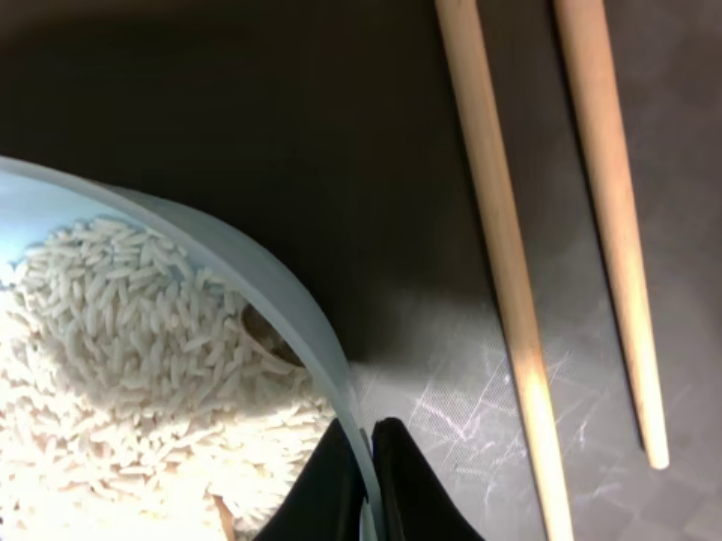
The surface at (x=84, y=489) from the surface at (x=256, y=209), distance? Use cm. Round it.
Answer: About 7 cm.
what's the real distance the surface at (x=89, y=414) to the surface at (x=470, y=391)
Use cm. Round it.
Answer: About 8 cm.
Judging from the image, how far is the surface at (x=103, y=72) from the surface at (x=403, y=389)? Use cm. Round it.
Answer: About 9 cm.
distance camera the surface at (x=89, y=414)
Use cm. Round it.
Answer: About 11 cm.
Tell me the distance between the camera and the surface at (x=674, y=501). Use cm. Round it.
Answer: About 11 cm.
